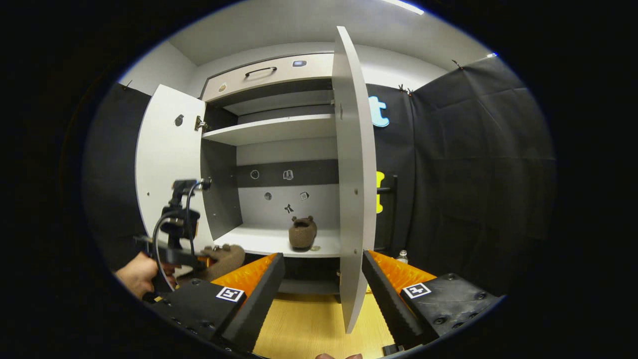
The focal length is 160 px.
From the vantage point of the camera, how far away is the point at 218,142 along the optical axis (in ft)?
1.803

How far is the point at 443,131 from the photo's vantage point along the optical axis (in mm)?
740

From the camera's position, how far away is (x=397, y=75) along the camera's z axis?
1.032 m

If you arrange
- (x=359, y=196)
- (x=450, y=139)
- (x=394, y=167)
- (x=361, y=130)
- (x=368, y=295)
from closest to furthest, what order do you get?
1. (x=361, y=130)
2. (x=359, y=196)
3. (x=368, y=295)
4. (x=450, y=139)
5. (x=394, y=167)

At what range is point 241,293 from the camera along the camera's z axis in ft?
0.197

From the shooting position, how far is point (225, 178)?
614mm

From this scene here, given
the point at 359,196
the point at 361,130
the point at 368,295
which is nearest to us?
the point at 361,130

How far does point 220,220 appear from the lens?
549 millimetres

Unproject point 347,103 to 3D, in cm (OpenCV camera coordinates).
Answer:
(4.3, -13.0, 21.4)

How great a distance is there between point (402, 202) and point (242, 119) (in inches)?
46.42

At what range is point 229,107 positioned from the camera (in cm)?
54.0

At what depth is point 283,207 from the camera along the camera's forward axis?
730mm

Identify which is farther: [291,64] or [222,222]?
[222,222]

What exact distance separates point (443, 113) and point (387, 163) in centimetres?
57.7

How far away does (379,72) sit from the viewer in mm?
1033

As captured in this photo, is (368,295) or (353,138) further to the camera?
(368,295)

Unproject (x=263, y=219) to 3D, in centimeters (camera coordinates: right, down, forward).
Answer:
(-27.3, 22.4, 73.6)

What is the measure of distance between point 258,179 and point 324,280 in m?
0.585

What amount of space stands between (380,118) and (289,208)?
0.913 metres

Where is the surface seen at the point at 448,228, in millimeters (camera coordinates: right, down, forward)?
(788, 330, 699)

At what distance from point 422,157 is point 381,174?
0.349m

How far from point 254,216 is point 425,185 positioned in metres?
1.101

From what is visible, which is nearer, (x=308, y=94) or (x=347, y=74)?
(x=347, y=74)
